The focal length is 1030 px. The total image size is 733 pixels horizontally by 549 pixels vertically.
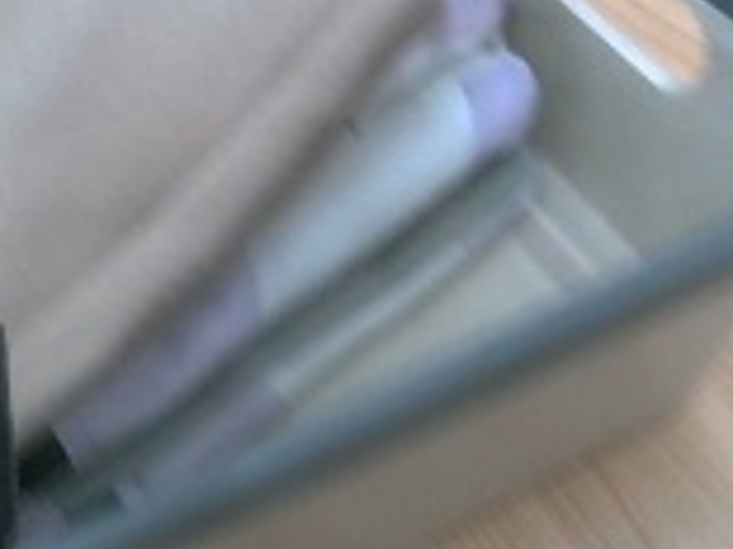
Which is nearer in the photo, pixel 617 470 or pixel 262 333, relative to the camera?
pixel 262 333

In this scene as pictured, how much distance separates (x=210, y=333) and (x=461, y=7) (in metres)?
0.108

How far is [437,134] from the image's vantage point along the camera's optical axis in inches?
9.17

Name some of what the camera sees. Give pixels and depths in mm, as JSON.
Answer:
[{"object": "bin", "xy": [716, 243], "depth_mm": 178}, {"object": "beige cloth", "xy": [78, 134], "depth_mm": 213}]

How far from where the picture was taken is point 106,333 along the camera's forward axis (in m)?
0.195

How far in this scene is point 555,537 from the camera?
0.770ft

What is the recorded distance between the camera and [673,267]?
0.175 meters

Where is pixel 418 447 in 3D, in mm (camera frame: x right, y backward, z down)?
(9, -177, 30)

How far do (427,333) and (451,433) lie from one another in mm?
85

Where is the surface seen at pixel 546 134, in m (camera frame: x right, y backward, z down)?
(0.049, -0.293, -0.038)

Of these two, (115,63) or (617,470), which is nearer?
(115,63)

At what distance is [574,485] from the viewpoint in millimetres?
243

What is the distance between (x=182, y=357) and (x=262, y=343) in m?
0.021

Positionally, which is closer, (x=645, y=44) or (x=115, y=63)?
(x=115, y=63)

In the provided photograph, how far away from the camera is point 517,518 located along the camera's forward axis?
0.778 feet

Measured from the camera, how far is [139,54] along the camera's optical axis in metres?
0.222

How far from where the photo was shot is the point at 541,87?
28.7 cm

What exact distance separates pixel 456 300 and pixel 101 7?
0.374 ft
